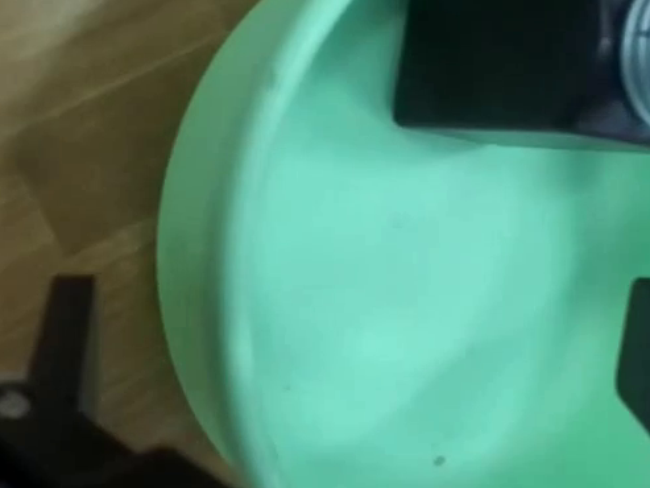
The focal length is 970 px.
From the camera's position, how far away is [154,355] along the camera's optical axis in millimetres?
202

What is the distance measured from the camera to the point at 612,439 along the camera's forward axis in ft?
0.82

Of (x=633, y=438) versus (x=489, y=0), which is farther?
(x=633, y=438)

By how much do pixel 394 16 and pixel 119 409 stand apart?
0.347 feet

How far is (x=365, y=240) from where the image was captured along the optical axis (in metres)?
0.23

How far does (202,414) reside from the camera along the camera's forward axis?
0.17 meters

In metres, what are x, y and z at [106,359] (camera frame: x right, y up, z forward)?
(-0.045, -0.024, 0.196)

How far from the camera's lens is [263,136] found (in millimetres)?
148

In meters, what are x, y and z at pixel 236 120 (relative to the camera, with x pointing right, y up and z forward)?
(-0.014, 0.019, 0.150)

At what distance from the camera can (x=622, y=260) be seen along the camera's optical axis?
0.862ft

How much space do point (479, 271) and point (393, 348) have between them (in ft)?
0.10

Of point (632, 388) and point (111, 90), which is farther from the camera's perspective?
point (111, 90)

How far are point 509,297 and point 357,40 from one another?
0.08 m

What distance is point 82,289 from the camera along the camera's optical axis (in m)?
0.14

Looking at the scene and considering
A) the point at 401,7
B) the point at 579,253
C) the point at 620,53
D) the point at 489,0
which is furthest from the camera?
the point at 579,253

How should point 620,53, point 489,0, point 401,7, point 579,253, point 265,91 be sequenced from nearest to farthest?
point 265,91
point 620,53
point 489,0
point 401,7
point 579,253

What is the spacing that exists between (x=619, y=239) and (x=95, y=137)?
0.14 m

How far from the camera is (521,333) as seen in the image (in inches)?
10.15

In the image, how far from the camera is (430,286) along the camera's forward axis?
24.0 centimetres

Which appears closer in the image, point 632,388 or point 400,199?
point 632,388

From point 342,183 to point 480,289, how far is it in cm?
5.0

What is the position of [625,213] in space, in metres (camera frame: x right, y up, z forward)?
(0.075, 0.008, 0.260)
